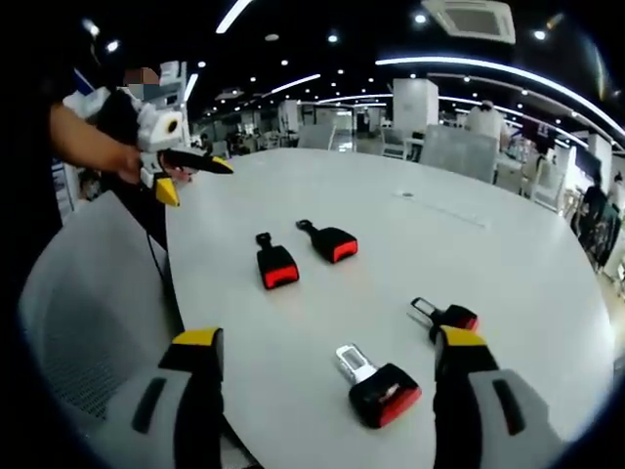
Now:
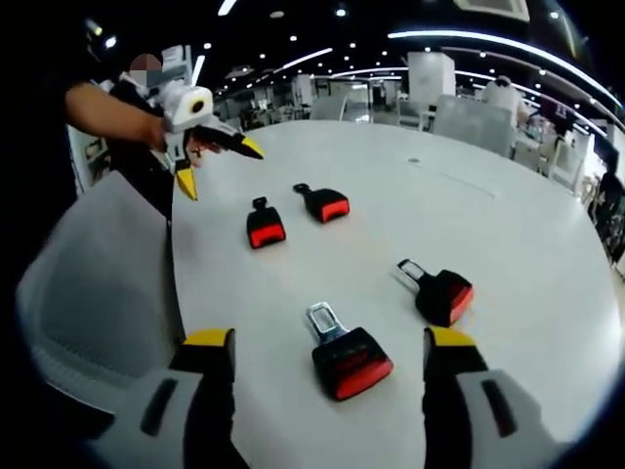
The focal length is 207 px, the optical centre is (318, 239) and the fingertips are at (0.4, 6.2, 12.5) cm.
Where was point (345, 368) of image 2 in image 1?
[384, 399]
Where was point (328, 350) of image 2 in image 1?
[367, 386]
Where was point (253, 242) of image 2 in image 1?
[267, 283]
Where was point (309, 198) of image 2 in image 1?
[315, 237]
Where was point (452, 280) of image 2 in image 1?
[460, 314]
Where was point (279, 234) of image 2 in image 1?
[293, 275]
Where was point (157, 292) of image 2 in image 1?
[162, 343]
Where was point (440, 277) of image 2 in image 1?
[449, 312]
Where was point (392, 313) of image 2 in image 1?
[411, 348]
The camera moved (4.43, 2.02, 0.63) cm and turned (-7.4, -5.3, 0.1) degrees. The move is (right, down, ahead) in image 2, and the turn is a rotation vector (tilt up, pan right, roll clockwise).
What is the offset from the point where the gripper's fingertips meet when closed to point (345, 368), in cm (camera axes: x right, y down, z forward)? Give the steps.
Match in image 1: (384, 399)
Lens distortion: too large to triangulate
Estimated depth: about 11.7 cm
Right of the camera: about 1.7 cm
Down from the camera: about 8.6 cm
Offset = (right, down, depth) - fingertips = (1.7, 8.6, 11.7) - (0.4, 6.2, 12.5) = (1.3, 2.4, -0.8) cm
Between the fingers? no
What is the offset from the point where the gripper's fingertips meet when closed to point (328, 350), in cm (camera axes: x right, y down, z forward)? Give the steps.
Match in image 1: (367, 386)
Lens distortion: too large to triangulate
Estimated depth: about 13.1 cm
Right of the camera: about 0.7 cm
Down from the camera: about 7.9 cm
Offset = (right, down, depth) - fingertips = (0.7, 7.9, 13.1) - (0.4, 6.2, 12.5) = (0.3, 1.7, 0.6) cm
Between the fingers? maybe
